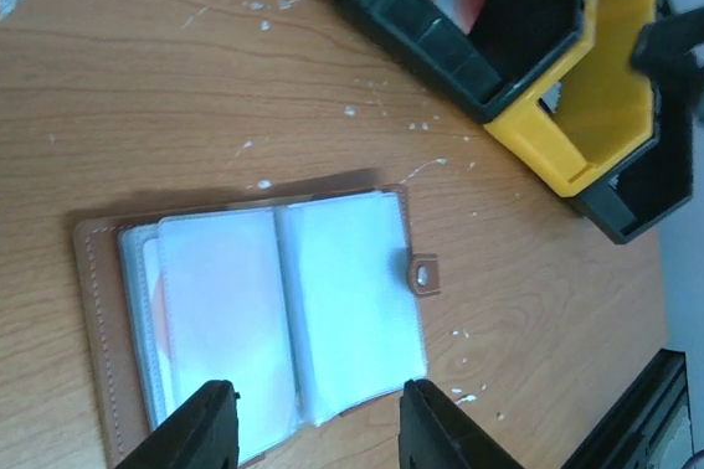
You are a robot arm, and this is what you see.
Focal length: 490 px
### how do i move the hand so it points straight at the yellow bin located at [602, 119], left/right and up/down
Answer in a sentence.
The horizontal and vertical correction to target the yellow bin is 205 millimetres to the right and 1 millimetre up.

### Would the yellow bin remain out ahead of the end effector after it moves 440 millimetres forward?
nope

